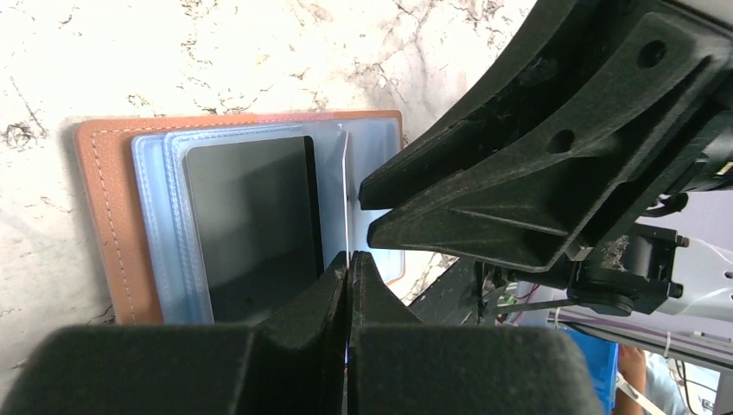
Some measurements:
Order the spot at x=453, y=42 and the tabletop seen at x=260, y=52 by distance to the camera: which is closest?
A. the spot at x=453, y=42
B. the tabletop seen at x=260, y=52
Answer: B. the tabletop seen at x=260, y=52
Please verify whether the lens is less than 200 millimeters from the single open card holder seen at x=108, y=224.
A. Yes
B. No
Answer: A. Yes
How far does the camera sit from the dark card seen at x=250, y=224?
A. 65 millimeters
B. 137 millimeters
Answer: B. 137 millimeters
Compared with the spot at x=186, y=267, is the spot at x=635, y=370 closer to the camera?
A. No
B. Yes
Answer: A. No
